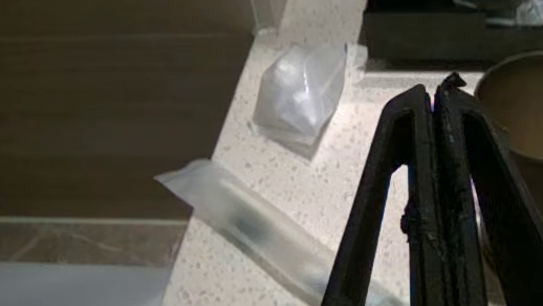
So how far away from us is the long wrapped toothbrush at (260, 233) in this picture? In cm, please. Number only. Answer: 41
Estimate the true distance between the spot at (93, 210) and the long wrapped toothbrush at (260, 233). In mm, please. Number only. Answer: 436
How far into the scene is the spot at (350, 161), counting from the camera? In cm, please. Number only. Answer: 45
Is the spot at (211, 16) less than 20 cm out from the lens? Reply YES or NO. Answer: NO
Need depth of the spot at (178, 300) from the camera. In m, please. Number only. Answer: 0.40
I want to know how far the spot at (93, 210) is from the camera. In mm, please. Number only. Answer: 799
